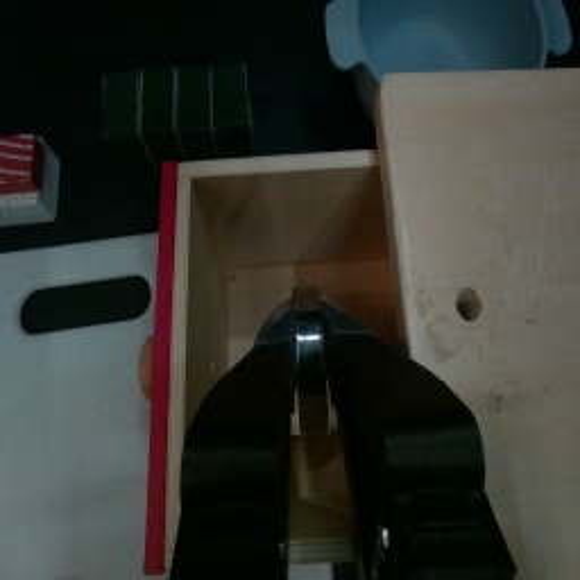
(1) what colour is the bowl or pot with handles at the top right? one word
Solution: blue
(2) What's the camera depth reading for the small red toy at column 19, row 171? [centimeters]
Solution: 22.1 cm
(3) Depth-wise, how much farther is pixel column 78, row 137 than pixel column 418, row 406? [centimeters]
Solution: 18.6 cm
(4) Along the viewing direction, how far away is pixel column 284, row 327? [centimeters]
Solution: 12.4 cm
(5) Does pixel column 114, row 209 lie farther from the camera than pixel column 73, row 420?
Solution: yes
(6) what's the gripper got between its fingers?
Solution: a shiny, silvery metal object
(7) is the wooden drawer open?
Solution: yes, the drawer is pulled open.
